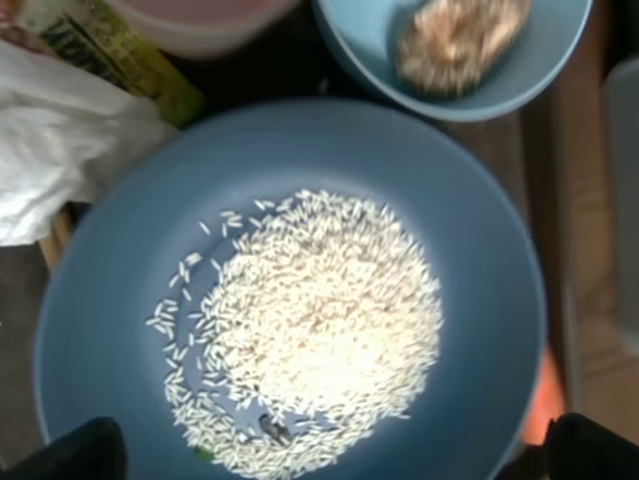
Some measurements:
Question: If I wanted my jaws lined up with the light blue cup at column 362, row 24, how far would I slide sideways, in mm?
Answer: right: 11 mm

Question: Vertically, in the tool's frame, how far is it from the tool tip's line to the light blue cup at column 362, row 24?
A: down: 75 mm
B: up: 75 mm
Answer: B

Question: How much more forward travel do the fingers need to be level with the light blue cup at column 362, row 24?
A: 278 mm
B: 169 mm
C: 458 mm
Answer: B

